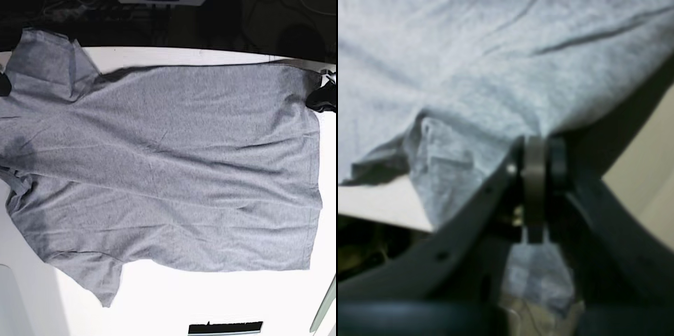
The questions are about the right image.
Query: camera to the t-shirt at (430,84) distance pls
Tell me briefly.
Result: 21.4 centimeters from the camera.
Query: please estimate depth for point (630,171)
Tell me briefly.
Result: Somewhere near 14.6 centimeters.
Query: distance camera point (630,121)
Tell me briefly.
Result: 14.0 centimeters.
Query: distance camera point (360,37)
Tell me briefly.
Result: Point (360,37) sits about 26.0 centimeters away.
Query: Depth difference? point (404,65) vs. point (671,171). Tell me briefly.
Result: 9.8 centimeters farther.
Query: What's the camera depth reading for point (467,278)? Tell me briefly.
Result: The camera is 6.3 centimeters from point (467,278).
